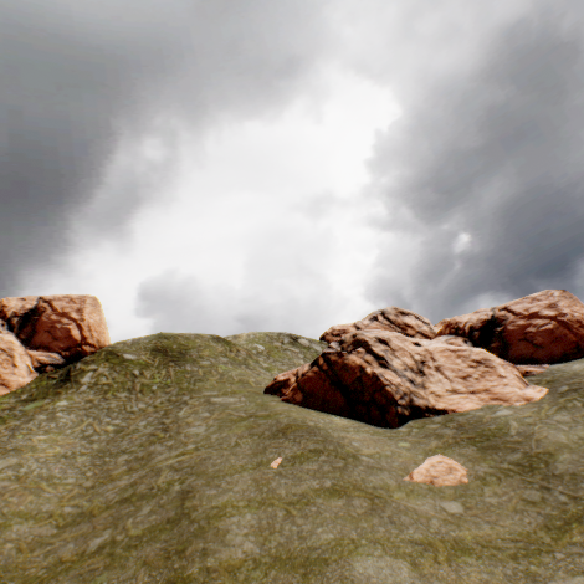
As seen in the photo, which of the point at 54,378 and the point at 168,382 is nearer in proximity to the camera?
the point at 168,382

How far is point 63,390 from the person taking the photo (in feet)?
117

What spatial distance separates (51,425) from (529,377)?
1275 inches

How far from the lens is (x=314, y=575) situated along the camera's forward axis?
1169 centimetres

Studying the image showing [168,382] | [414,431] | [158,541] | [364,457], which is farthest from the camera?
[168,382]

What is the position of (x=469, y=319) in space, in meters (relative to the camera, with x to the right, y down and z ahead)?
(14.64, 2.28, 32.18)

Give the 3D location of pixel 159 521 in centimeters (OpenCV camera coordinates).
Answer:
(-493, 862, 1613)

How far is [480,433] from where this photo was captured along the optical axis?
19.9 meters

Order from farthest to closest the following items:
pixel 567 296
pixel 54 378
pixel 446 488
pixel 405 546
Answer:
pixel 54 378, pixel 567 296, pixel 446 488, pixel 405 546

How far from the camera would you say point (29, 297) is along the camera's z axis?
4593 cm

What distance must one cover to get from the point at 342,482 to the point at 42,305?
42.6 metres

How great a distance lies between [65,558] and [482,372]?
76.9 feet

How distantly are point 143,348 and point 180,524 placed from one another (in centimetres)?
3070

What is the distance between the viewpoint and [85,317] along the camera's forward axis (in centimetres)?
4680

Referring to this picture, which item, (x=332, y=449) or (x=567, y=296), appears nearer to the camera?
(x=332, y=449)

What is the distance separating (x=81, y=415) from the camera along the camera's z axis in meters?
31.1

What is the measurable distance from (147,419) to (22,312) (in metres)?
24.6

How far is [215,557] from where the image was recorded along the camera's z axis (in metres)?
13.2

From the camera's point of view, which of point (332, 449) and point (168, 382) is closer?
point (332, 449)

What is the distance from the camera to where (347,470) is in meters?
17.6

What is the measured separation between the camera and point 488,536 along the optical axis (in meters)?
13.2

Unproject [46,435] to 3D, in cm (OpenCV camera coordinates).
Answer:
(-1590, 928, 2778)

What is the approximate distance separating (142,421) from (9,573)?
567 inches
